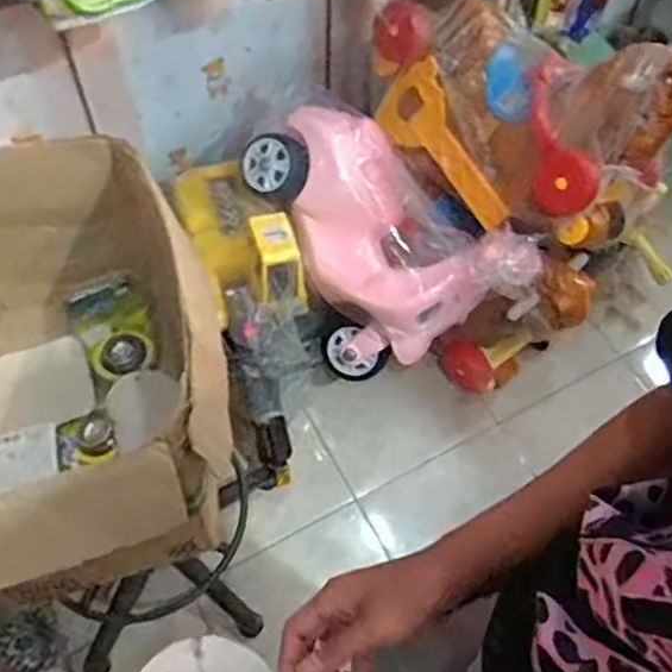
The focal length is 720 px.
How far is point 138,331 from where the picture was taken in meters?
1.154

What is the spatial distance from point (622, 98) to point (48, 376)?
3.802 feet

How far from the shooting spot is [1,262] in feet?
3.655

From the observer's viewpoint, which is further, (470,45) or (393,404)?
(393,404)

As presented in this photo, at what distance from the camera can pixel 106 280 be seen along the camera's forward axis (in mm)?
1229

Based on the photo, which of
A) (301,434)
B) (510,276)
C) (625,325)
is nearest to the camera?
(510,276)

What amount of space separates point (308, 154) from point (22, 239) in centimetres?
68.2

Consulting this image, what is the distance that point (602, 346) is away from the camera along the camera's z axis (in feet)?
6.340

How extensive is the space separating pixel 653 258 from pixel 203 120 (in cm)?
117.4

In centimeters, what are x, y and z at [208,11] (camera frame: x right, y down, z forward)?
(-28.6, -73.8, 162.8)

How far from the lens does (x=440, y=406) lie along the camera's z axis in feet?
6.209

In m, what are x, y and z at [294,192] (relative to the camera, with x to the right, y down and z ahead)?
(-0.088, -0.316, 1.572)

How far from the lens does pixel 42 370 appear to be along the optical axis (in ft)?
3.538

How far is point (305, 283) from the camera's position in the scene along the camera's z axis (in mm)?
1534

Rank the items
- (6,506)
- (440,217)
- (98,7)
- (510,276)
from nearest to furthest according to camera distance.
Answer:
1. (6,506)
2. (98,7)
3. (510,276)
4. (440,217)

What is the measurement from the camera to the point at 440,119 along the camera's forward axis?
1.589 m

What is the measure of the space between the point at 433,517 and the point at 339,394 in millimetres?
377

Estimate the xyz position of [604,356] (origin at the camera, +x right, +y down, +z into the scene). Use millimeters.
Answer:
(728, 52, 1930)

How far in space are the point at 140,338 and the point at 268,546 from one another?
69.7cm

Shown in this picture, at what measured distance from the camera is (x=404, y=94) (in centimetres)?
161.5

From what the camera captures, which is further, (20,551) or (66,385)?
(66,385)

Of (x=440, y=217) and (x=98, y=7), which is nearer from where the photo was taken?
(x=98, y=7)

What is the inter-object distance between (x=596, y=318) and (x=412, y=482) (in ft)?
2.295
